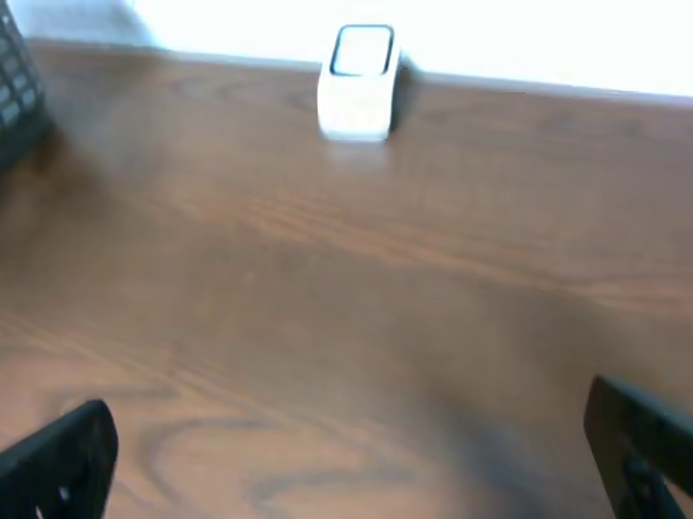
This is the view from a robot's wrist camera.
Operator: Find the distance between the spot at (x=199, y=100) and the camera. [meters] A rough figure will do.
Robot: 0.66 metres
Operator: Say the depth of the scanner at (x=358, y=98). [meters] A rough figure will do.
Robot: 0.54 metres
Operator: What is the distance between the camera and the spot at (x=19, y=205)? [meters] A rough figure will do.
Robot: 0.54 metres
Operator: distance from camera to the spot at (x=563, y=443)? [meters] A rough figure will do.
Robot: 0.33 metres
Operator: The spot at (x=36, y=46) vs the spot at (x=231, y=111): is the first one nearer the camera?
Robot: no
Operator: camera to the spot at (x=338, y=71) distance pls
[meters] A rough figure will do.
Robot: 0.55 metres
